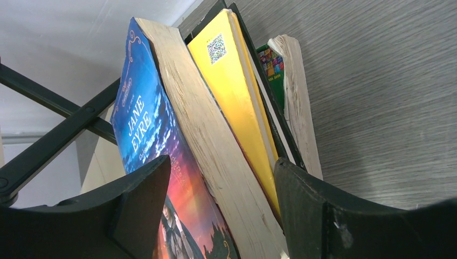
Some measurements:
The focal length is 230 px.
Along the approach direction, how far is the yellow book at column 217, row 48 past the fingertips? ~0.081 meters.
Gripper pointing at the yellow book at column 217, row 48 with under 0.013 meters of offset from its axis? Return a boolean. False
